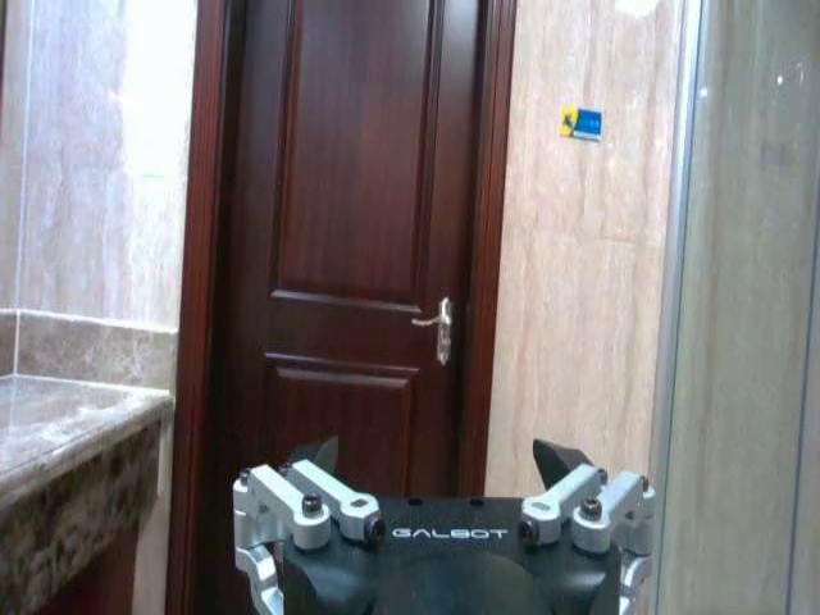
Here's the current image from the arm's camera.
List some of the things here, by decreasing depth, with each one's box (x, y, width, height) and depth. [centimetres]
dark brown wooden door: [197, 0, 285, 612]; 118.5 cm
blue and yellow sign: [560, 106, 42, 35]; 116.7 cm

